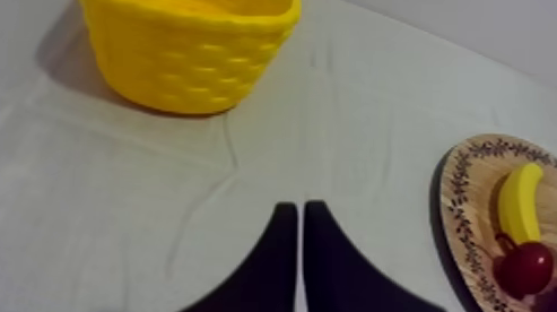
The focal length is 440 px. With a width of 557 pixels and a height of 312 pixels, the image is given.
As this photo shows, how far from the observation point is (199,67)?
34.8cm

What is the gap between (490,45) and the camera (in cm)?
69.1

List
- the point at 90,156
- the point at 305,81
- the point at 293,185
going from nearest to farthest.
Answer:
1. the point at 90,156
2. the point at 293,185
3. the point at 305,81

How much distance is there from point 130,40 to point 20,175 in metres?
0.142

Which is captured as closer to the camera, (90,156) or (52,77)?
(90,156)

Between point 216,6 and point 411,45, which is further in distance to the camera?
point 411,45

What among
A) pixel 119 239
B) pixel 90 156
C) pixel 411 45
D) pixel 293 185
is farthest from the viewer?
pixel 411 45

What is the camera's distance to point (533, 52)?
684 millimetres

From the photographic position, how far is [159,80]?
360mm

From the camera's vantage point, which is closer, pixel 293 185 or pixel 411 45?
pixel 293 185

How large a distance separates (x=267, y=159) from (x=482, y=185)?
0.786 feet

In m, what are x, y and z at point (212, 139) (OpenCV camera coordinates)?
(-0.060, -0.015, 0.396)

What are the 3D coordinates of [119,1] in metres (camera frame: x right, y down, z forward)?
(-0.122, -0.116, 0.301)

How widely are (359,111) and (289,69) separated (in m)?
0.096

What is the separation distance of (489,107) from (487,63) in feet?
0.497

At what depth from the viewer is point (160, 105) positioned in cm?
38.6

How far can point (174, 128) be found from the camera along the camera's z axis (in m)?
0.393

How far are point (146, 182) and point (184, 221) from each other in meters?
0.047

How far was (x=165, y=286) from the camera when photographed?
0.931 ft

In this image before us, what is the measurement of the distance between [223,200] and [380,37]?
403mm

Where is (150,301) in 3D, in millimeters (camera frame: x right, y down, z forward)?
(-85, 97, 272)

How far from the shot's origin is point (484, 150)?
483 mm

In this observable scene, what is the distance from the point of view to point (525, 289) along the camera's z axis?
1.104ft
